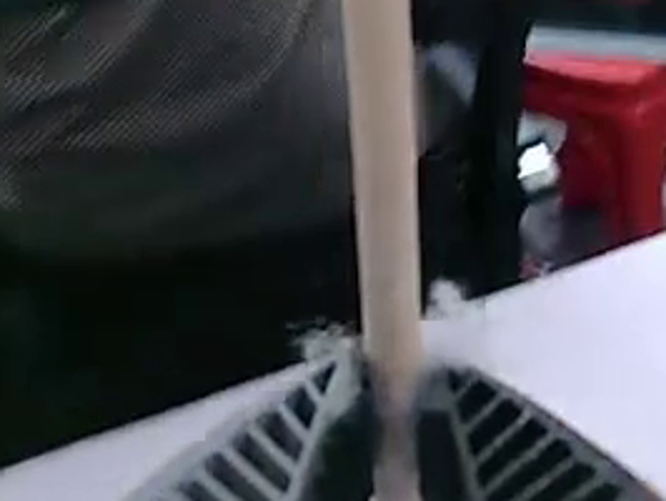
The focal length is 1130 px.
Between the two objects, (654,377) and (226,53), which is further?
(226,53)

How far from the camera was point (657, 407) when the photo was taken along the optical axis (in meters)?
0.520

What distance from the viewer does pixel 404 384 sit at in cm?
13.1

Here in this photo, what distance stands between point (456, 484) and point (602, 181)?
1.412 m

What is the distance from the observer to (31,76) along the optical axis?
707 millimetres

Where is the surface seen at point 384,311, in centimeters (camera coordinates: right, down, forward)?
(0.6, 0.7, 13.0)

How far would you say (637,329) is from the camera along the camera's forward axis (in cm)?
56.2

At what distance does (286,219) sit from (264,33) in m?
0.150

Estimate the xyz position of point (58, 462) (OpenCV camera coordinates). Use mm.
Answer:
(-131, 101, 574)

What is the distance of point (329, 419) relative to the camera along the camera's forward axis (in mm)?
118

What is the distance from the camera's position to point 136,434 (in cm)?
57.6

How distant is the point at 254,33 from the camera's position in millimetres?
721

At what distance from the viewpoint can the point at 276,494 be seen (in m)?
0.106

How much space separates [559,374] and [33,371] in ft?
1.415

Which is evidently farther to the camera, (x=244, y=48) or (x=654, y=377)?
(x=244, y=48)

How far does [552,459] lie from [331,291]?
74.2cm

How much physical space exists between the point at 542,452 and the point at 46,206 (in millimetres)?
693

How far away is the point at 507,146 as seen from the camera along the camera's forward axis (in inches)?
32.28

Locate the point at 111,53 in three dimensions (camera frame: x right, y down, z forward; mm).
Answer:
(-135, -121, 704)

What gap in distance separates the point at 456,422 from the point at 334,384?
1.5 cm
